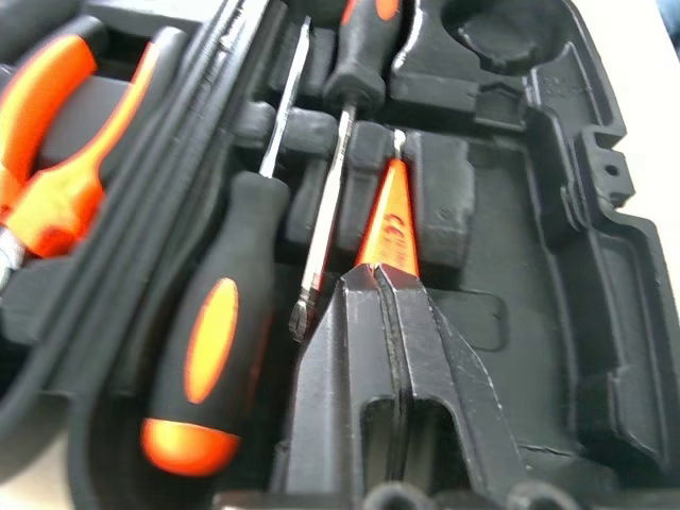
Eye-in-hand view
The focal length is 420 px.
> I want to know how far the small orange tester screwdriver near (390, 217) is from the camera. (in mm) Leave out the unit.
123
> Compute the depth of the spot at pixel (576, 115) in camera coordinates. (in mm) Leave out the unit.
159
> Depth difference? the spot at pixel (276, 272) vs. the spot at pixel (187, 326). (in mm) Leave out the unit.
25
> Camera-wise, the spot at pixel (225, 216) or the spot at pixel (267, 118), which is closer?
spot at pixel (225, 216)
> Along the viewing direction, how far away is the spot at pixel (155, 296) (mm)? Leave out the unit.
108
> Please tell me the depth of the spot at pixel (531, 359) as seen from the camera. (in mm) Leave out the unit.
125
